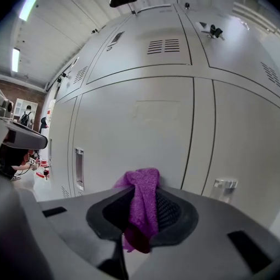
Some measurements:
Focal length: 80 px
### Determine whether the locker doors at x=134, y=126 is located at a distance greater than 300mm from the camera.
no

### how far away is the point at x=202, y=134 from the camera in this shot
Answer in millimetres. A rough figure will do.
89mm

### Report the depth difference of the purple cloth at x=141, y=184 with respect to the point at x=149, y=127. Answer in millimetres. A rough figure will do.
-24mm

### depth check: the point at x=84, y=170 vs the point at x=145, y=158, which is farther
the point at x=84, y=170

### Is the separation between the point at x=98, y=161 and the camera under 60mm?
no

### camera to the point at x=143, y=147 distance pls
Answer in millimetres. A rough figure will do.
116mm

